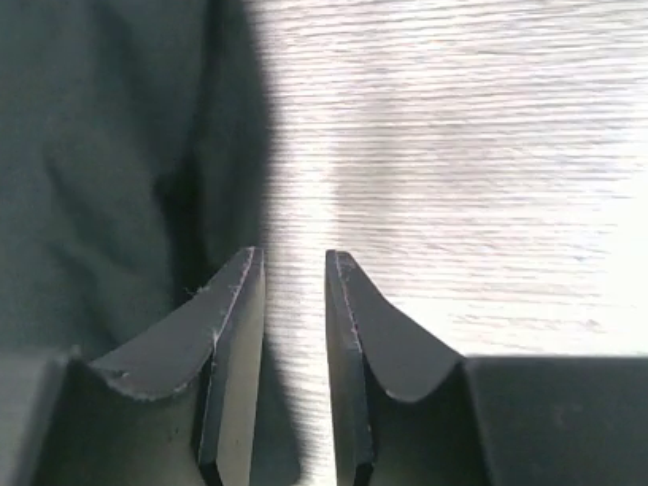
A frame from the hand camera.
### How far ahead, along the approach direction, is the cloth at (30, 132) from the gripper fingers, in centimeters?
9 cm

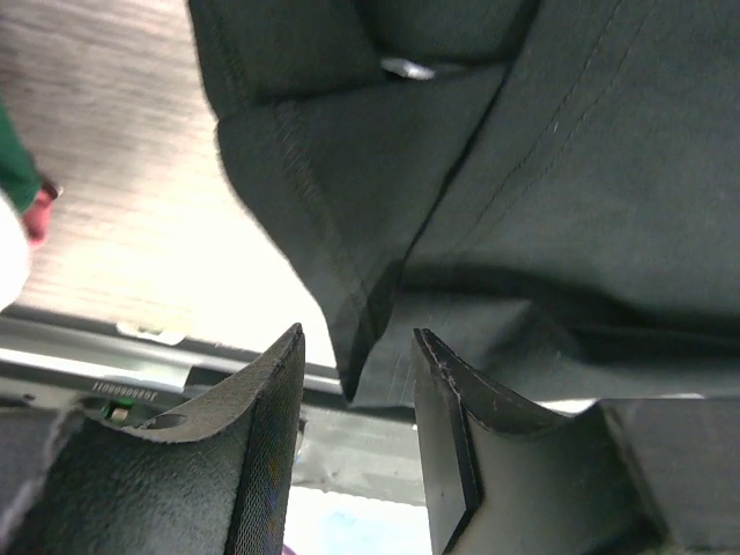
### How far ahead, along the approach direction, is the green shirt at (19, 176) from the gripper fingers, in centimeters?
2 cm

